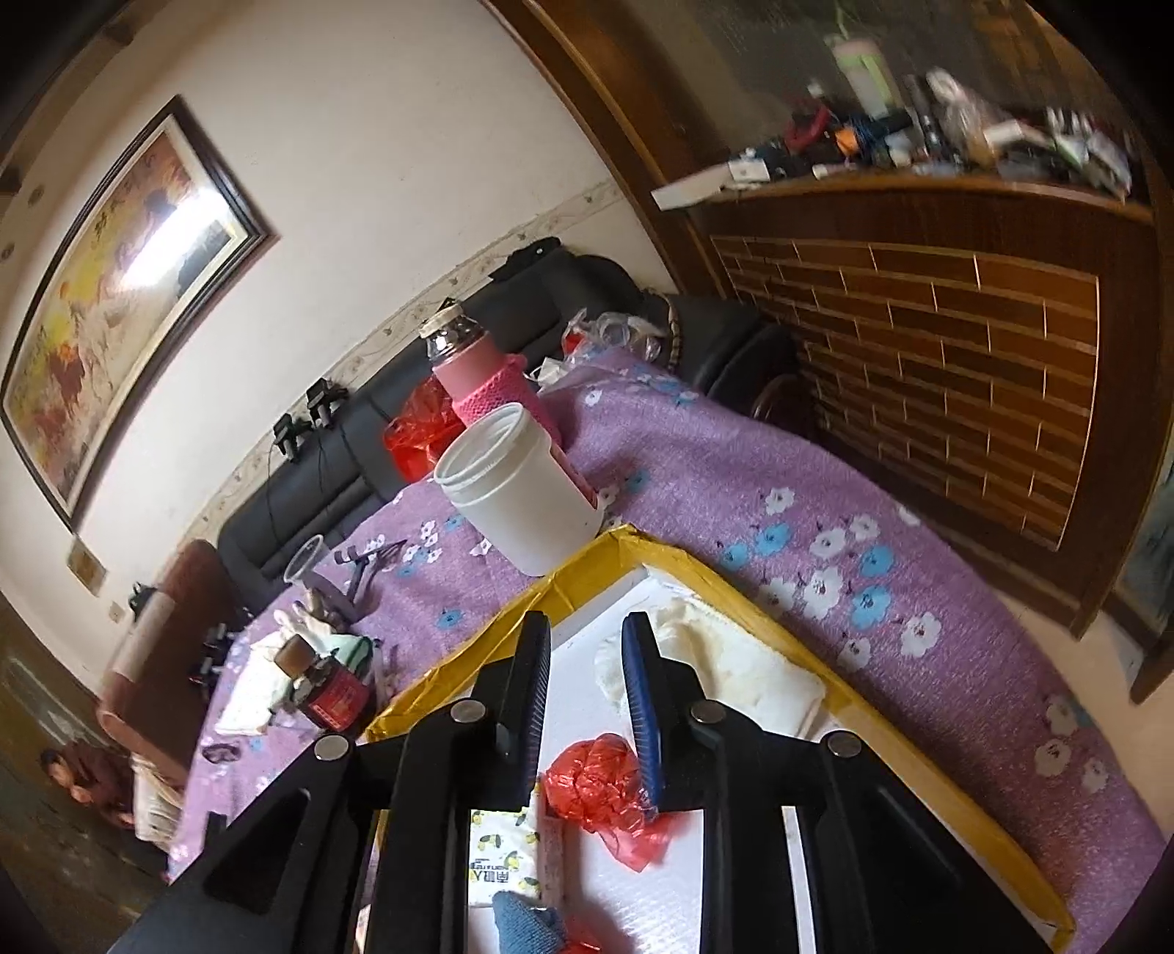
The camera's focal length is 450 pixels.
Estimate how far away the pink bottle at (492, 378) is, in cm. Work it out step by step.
Physical span ≈ 7.8 cm
Edges: (453, 400), (524, 362)
Apparent span = sqrt((524 - 453)^2 + (400 - 362)^2) = 81 px
Depth = focal length * physical span / apparent span = 450 * 7.8 / 81 = 43.3 cm
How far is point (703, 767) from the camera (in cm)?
6.9
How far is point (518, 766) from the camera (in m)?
0.073
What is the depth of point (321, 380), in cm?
140.1
